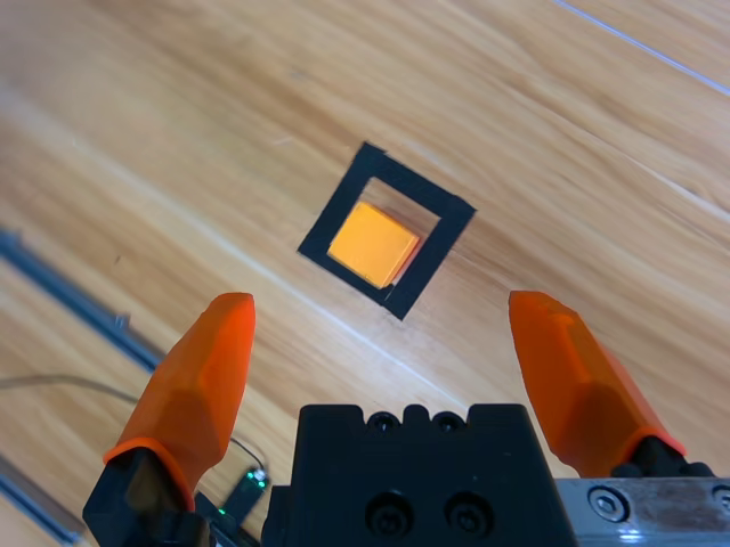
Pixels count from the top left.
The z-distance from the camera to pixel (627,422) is 9.4 cm.
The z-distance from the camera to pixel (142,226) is 38.9 cm.
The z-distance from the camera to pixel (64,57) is 39.5 cm.
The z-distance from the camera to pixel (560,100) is 32.1 cm.
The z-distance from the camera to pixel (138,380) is 39.7 cm.
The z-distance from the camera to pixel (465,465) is 7.2 cm.
